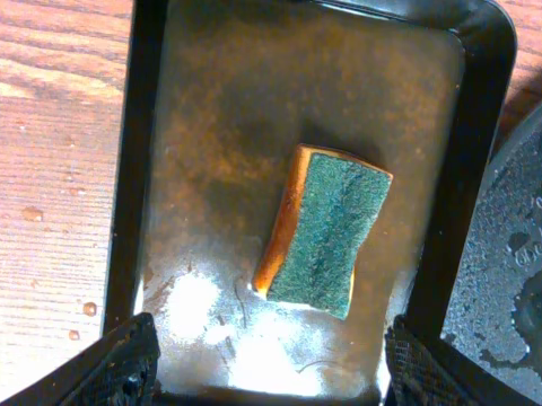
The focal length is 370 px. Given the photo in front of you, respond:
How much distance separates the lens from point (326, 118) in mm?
216

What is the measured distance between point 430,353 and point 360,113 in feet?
0.552

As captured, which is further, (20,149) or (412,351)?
(20,149)

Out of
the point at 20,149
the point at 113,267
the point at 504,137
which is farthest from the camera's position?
the point at 504,137

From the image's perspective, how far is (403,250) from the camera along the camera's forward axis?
234 millimetres

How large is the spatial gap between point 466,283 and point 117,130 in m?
0.240

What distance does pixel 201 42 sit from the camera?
20.2 centimetres

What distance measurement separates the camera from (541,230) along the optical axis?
0.239 m

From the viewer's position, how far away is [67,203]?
0.707 ft

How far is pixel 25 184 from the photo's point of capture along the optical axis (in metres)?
0.212

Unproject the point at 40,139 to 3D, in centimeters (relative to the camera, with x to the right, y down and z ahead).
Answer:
(-13.1, -3.6, 20.8)

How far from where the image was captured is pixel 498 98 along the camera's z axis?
0.187 meters

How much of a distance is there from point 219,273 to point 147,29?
5.51 inches

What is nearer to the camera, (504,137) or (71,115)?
(71,115)

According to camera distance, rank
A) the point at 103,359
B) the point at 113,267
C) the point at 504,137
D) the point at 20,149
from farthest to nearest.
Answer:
the point at 504,137
the point at 20,149
the point at 113,267
the point at 103,359

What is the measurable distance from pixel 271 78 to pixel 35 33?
0.428ft

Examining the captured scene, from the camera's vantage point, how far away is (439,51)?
0.212 m

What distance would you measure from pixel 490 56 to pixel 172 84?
17.3 cm

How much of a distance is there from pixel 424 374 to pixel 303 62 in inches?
6.98

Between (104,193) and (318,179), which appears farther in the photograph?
(104,193)

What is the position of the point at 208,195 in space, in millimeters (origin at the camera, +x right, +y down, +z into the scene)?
(-37, -4, 218)

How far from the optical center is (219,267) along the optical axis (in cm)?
22.6

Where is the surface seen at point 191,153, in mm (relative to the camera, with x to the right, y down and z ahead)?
(-46, -28, 213)
